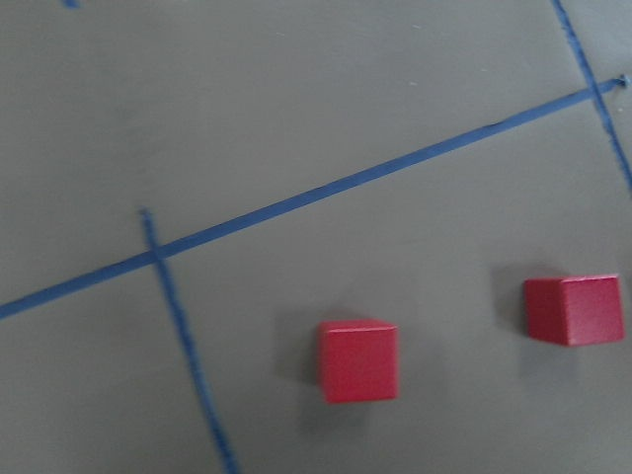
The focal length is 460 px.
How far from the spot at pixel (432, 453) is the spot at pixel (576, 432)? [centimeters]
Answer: 13.2 cm
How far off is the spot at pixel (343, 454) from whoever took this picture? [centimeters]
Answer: 36.7 cm
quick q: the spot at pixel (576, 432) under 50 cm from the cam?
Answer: yes
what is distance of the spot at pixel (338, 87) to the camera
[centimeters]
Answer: 39.4 cm
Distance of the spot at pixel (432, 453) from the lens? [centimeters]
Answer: 37.7 cm
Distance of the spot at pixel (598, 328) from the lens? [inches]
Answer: 14.0 in
